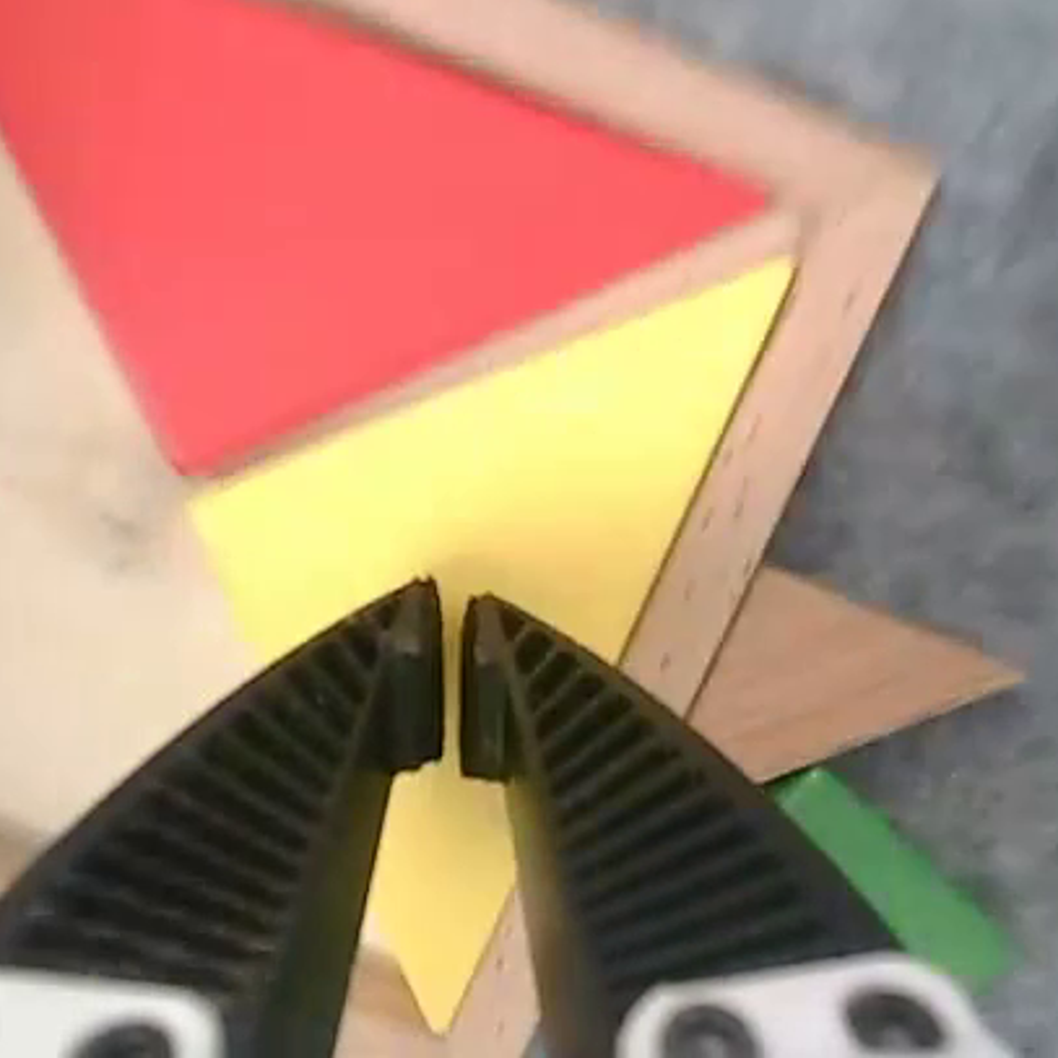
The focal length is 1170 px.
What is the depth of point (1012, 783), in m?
0.14
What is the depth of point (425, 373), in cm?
12.3
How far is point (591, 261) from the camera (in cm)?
12.1
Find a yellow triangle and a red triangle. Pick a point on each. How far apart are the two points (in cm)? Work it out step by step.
Yellow triangle: at (534, 484), depth ≈ 12.5 cm
Red triangle: at (297, 211), depth ≈ 12.0 cm
Offset across the image ≈ 3.7 cm
Depth offset = 12.5 − 12.0 = 0.5 cm
Total distance = √(offset across the image² + depth offset²) = √(3.7² + 0.5²) = 3.7 cm
